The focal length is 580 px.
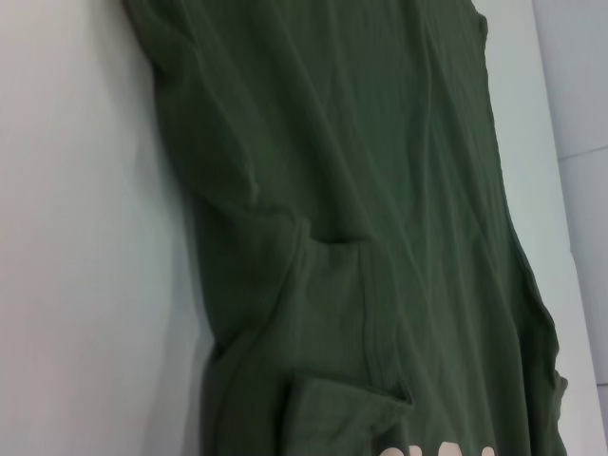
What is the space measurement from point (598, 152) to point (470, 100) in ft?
1.71

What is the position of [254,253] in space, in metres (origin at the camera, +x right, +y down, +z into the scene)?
(-0.014, 0.007, 0.183)

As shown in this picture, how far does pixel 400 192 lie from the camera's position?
0.34 m

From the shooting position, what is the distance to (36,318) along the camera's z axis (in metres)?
0.14

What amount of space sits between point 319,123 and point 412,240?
12.8 centimetres

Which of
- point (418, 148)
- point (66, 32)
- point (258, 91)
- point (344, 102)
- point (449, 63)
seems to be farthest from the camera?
point (449, 63)

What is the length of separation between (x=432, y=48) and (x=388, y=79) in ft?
0.30

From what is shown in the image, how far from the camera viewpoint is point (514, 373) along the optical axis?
1.346 ft

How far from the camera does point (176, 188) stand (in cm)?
18.9

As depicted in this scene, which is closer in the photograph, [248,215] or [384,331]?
[248,215]

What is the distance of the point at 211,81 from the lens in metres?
0.19

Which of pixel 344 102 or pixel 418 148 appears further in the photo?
pixel 418 148

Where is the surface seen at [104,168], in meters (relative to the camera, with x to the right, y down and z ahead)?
(-0.055, -0.018, 0.167)

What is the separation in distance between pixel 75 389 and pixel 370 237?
147 millimetres

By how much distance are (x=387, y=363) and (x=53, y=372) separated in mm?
157

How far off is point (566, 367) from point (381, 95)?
0.47 meters

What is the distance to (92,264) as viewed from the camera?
0.513ft

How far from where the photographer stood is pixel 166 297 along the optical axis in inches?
6.92

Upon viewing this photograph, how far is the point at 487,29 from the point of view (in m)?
0.63

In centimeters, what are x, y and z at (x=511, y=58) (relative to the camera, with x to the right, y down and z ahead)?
(28.2, -22.9, 77.2)

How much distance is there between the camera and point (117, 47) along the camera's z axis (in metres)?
0.18

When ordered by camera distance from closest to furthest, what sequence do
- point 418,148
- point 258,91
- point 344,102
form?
point 258,91 → point 344,102 → point 418,148

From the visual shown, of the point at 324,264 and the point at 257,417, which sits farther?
the point at 324,264
